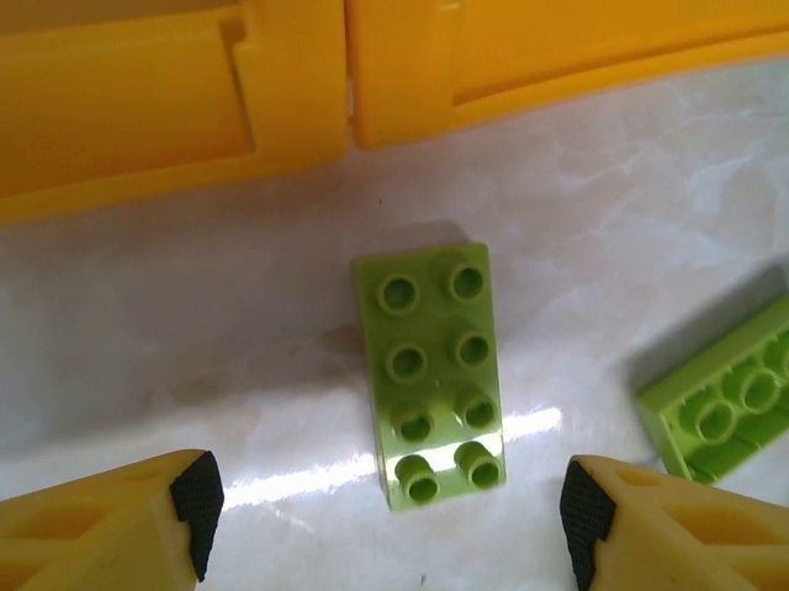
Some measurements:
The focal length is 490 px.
<question>Before the grasp: does the lime green brick fit within a 2 cm grip aperture?
A) No
B) Yes</question>
<answer>A) No</answer>
<question>How long is the lime green brick please?
A) 6.2 cm
B) 2.9 cm
C) 13.6 cm
D) 29.6 cm</question>
<answer>A) 6.2 cm</answer>
<question>How far back from the lens is the lime green brick?
A) 5.2 cm
B) 11.5 cm</question>
<answer>B) 11.5 cm</answer>
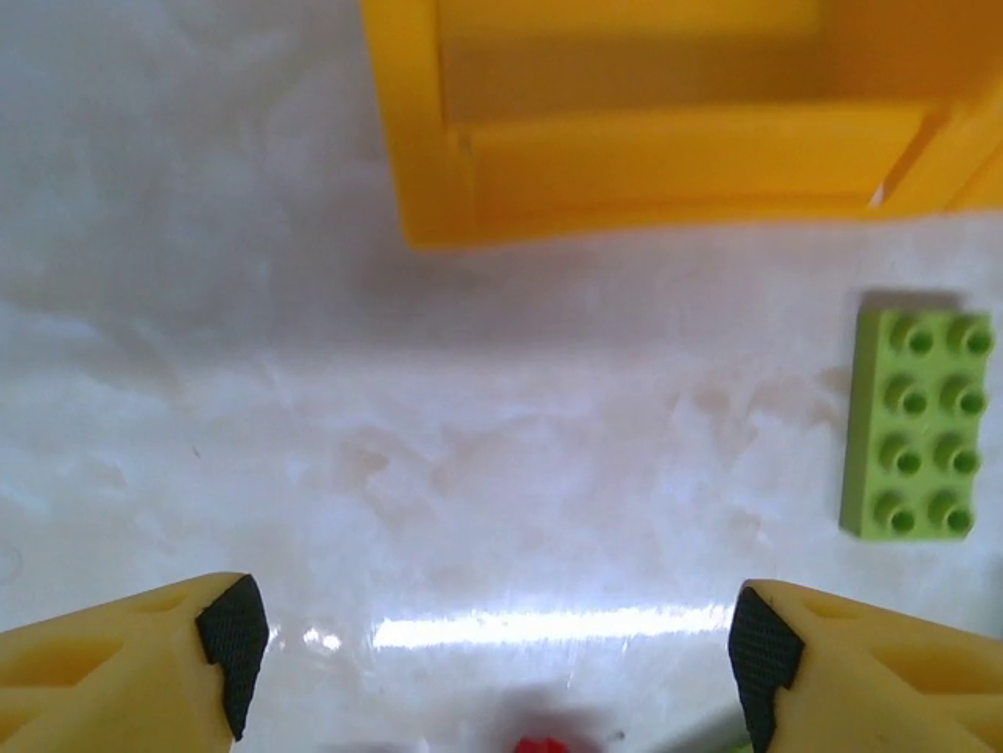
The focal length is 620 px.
<question>Before the grasp: does the lime green lego fit within a 2 cm grip aperture?
A) No
B) Yes</question>
<answer>A) No</answer>
<question>How long is the lime green lego please?
A) 13.5 cm
B) 6.3 cm</question>
<answer>B) 6.3 cm</answer>
<question>How far back from the lens is the lime green lego?
A) 28.4 cm
B) 16.5 cm</question>
<answer>B) 16.5 cm</answer>
